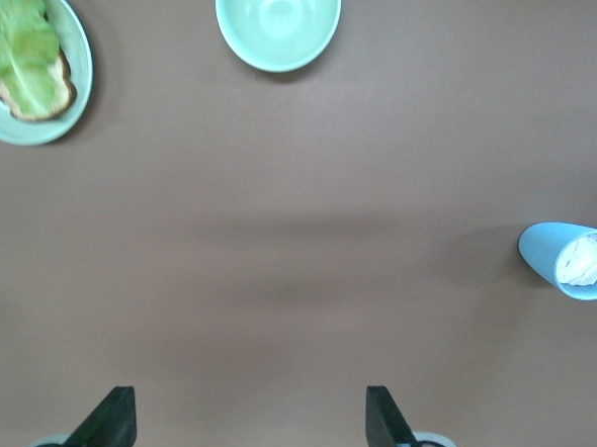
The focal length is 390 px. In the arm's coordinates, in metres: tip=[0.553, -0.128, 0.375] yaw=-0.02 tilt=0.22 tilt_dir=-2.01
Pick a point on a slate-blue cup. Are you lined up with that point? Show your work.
Slate-blue cup: pixel (543, 242)
Where the gripper would land: (294, 211)
Error right in the picture ≈ 0.298 m
Error up in the picture ≈ -0.026 m
Picture right, in the arm's axes = (cos(yaw), sin(yaw)) = (cos(-0.02), sin(-0.02)) = (1.000, -0.020)
Picture up, in the arm's axes = (-sin(yaw), cos(yaw)) = (0.020, 1.000)
Move = error right × picture right + error up × picture up = 0.298 × (1.000, -0.020) + (-0.026) × (0.020, 1.000) = (0.297, -0.032) m
New position = tip + move = (0.553, -0.128) + (0.297, -0.032) = (0.850, -0.160) m
Distance to move = √(0.297² + (-0.032)²) = 0.299 m
Lined up (within 0.02 m)? 0.299 ≥ 0.02, so no
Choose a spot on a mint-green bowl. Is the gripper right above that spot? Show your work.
Mint-green bowl: pixel (276, 35)
Where the gripper would land: (294, 211)
Error right in the picture ≈ -0.018 m
Error up in the picture ≈ 0.215 m
Picture right, in the arm's axes = (cos(yaw), sin(yaw)) = (cos(-0.02), sin(-0.02)) = (1.000, -0.020)
Picture up, in the arm's axes = (-sin(yaw), cos(yaw)) = (0.020, 1.000)
Move = error right × picture right + error up × picture up = -0.018 × (1.000, -0.020) + 0.215 × (0.020, 1.000) = (-0.014, 0.215) m
New position = tip + move = (0.553, -0.128) + (-0.014, 0.215) = (0.539, 0.087) m
Distance to move = √((-0.014)² + 0.215²) = 0.215 m
Lined up (within 0.02 m)? 0.215 ≥ 0.02, so no
